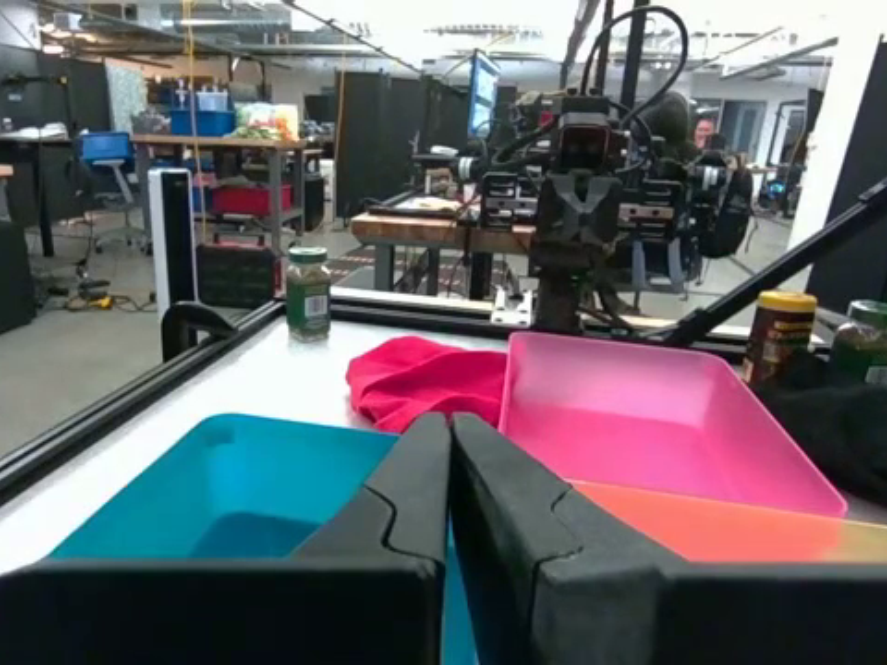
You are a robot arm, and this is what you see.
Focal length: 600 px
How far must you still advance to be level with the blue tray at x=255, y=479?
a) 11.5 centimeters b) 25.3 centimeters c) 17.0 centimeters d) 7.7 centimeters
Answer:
b)
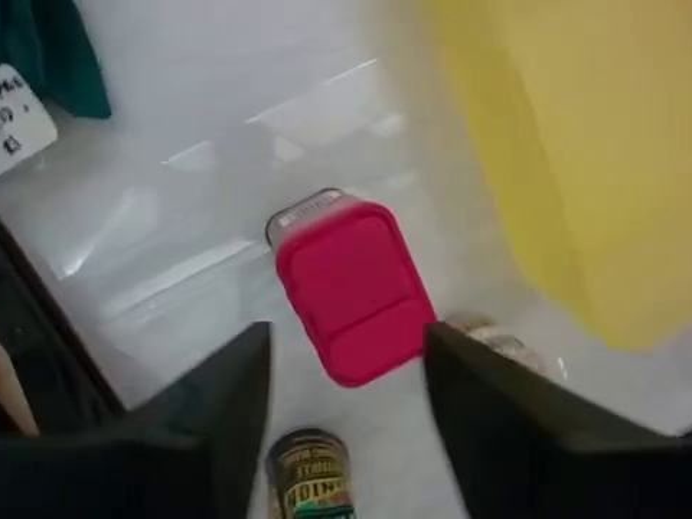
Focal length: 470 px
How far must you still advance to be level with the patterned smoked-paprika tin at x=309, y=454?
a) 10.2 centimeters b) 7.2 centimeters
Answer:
a)
